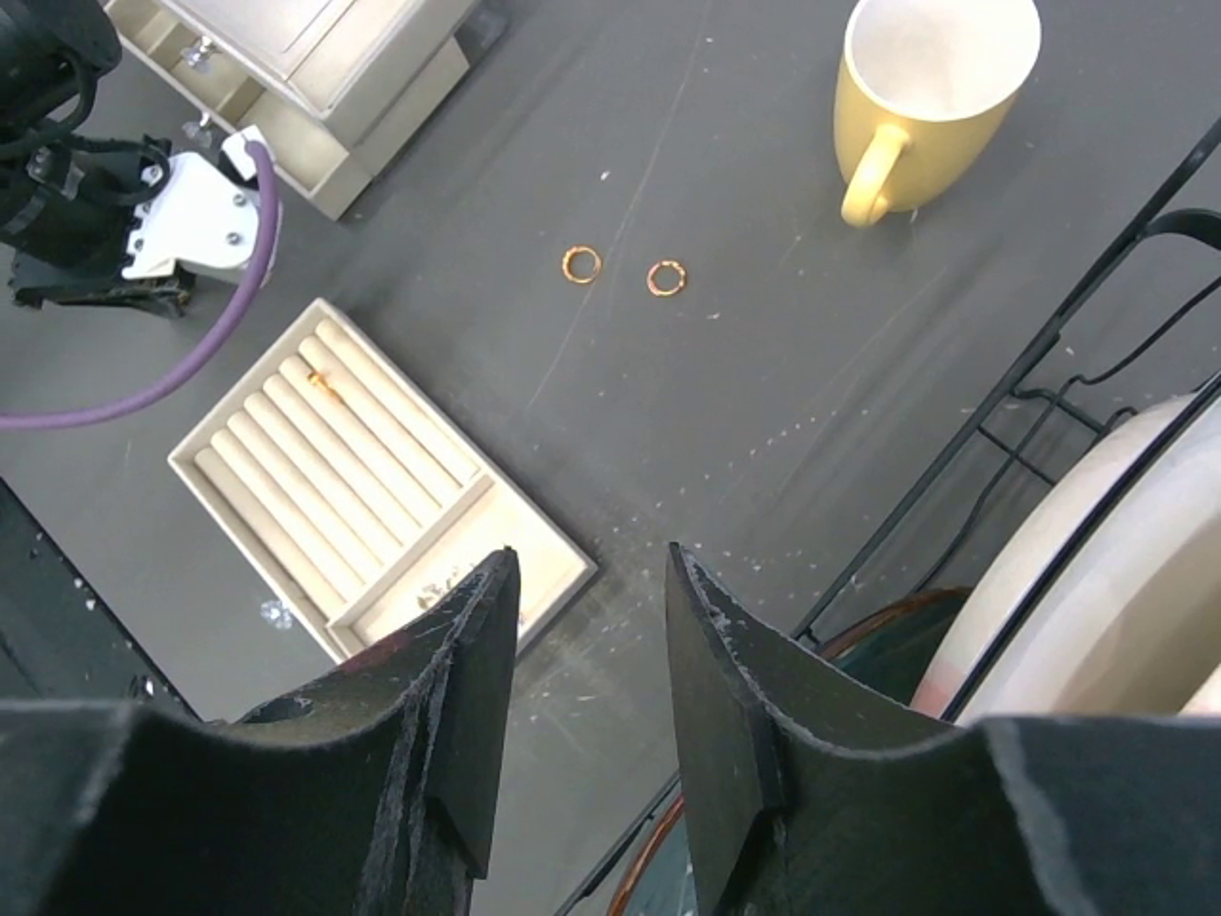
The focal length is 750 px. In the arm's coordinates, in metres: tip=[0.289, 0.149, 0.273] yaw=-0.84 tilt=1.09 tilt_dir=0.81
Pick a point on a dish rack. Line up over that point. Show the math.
Dish rack: at (1061, 415)
Spot straight below the gripper: (671, 605)
Offset right in the picture ≈ 0.204 m
Offset up in the picture ≈ 0.096 m
Picture right, in the arm's axes = (cos(yaw), sin(yaw)) = (cos(-0.84), sin(-0.84)) = (0.667, -0.745)
Picture up, in the arm's axes = (-sin(yaw), cos(yaw)) = (0.745, 0.667)
Move = offset right × picture right + offset up × picture up = 0.204 × (0.667, -0.745) + 0.096 × (0.745, 0.667) = (0.208, -0.088) m
Goal = tip + move = (0.289, 0.149) + (0.208, -0.088) = (0.497, 0.061) m
Length of the move = √(0.208² + (-0.088)²) = 0.226 m
Lined up to begin with (within 0.02 m)? 0.226 ≥ 0.02, so no
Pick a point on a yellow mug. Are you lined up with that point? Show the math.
Yellow mug: at (935, 71)
Spot straight below the gripper: (671, 605)
Offset right in the picture ≈ 0.143 m
Offset up in the picture ≈ 0.266 m
Picture right, in the arm's axes = (cos(yaw), sin(yaw)) = (cos(-0.84), sin(-0.84)) = (0.667, -0.745)
Picture up, in the arm's axes = (-sin(yaw), cos(yaw)) = (0.745, 0.667)
Move = offset right × picture right + offset up × picture up = 0.143 × (0.667, -0.745) + 0.266 × (0.745, 0.667) = (0.294, 0.071) m
Goal = tip + move = (0.289, 0.149) + (0.294, 0.071) = (0.583, 0.220) m
Length of the move = √(0.294² + 0.071²) = 0.302 m
Lined up (within 0.02 m)? 0.302 ≥ 0.02, so no
